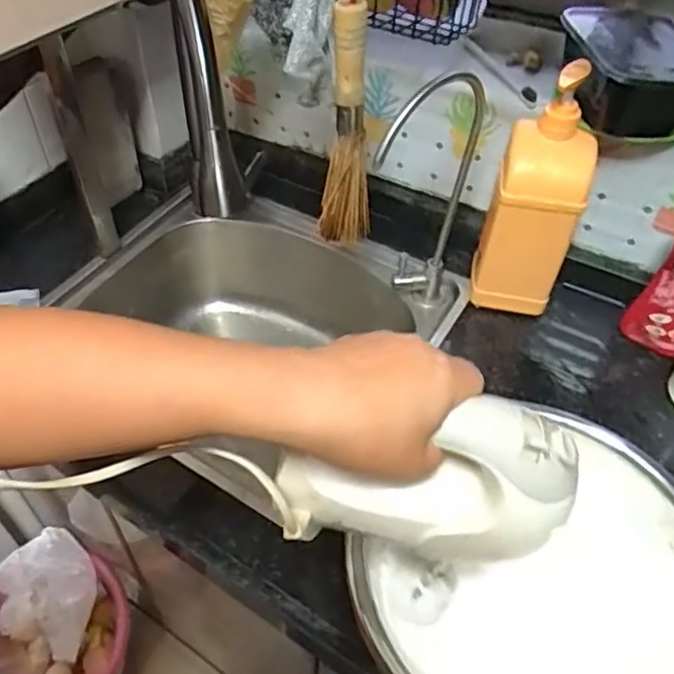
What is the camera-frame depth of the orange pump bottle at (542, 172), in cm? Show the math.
Edge pixels: (579, 59), (507, 311)
True size parallel to the image plane ≈ 28.5 cm
Size in the image = √((579 − 507)² + (311 − 59)²) = 262 px
Focal length ≈ 620 px
Distance = focal length × true size ÷ size in the image = 620 × 28.5 ÷ 262 = 67.4 cm
